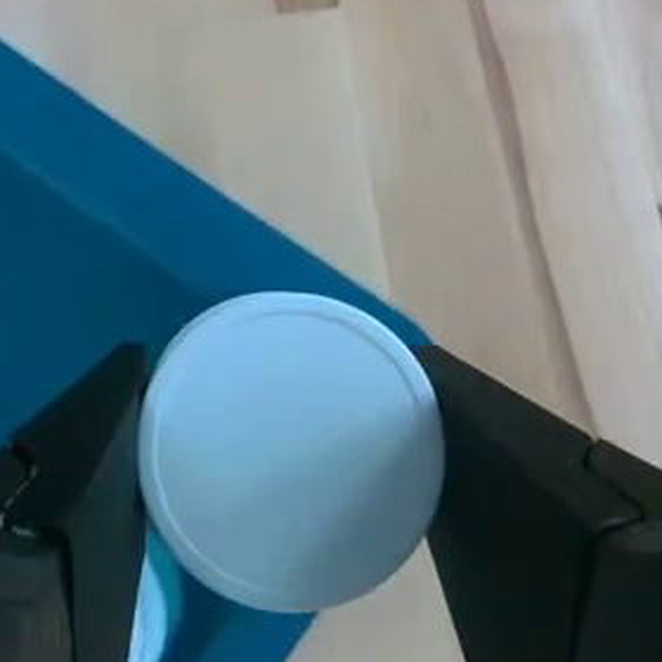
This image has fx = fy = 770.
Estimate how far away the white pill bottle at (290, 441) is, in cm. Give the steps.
Physical span ≈ 3.5 cm
Opposite edges: (290, 294), (290, 613)
Span in the image = 613 - 294 = 319 px
Depth = focal length * physical span / span in the image = 770 * 3.5 / 319 = 8.4 cm
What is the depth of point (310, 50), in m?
0.265
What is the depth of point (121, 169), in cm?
20.3
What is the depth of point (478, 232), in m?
0.241
